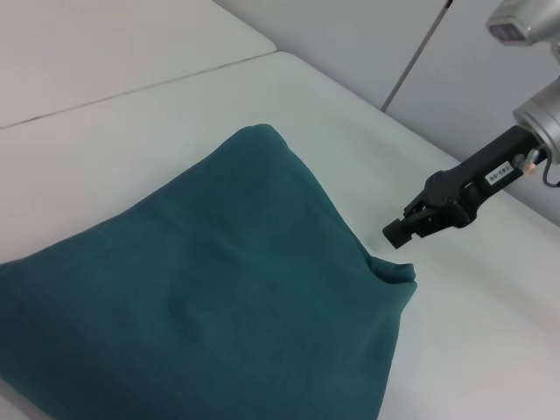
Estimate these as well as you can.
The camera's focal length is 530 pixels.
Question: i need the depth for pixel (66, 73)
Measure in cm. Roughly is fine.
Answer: 51

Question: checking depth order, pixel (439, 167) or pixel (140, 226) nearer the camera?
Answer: pixel (140, 226)

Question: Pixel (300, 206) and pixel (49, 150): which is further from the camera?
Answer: pixel (300, 206)

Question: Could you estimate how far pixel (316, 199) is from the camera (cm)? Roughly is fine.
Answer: 50

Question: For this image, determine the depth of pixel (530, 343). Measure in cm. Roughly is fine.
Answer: 49

